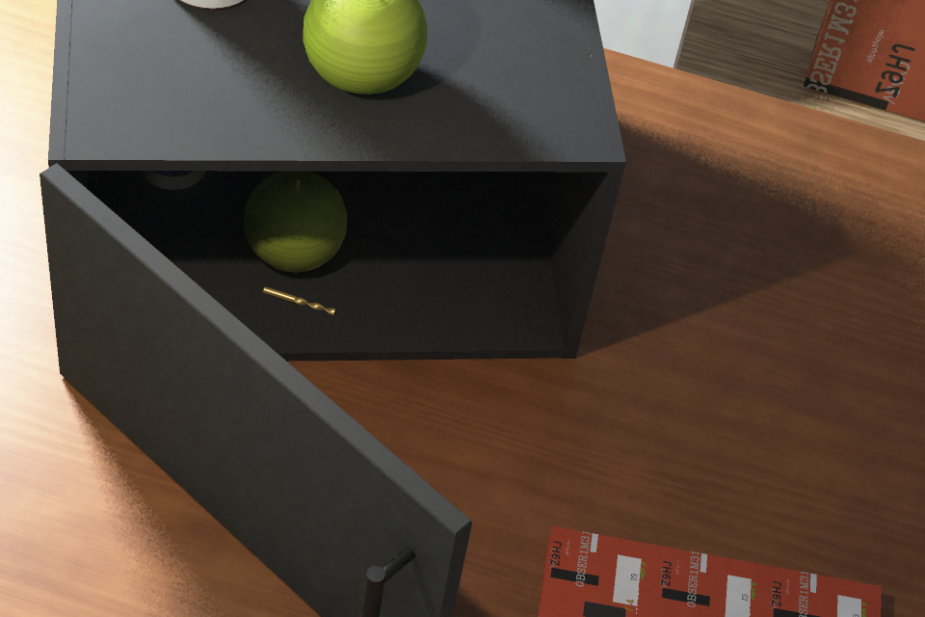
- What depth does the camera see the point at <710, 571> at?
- 1.29 metres.
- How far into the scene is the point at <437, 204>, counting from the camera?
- 1.48 metres.
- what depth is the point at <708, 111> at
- 1.59 metres.
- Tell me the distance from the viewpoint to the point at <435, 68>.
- 1.28 metres.
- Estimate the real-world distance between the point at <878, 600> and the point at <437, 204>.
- 0.46 metres.
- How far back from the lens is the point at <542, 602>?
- 1.26 metres.
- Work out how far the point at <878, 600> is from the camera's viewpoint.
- 1.29 metres.
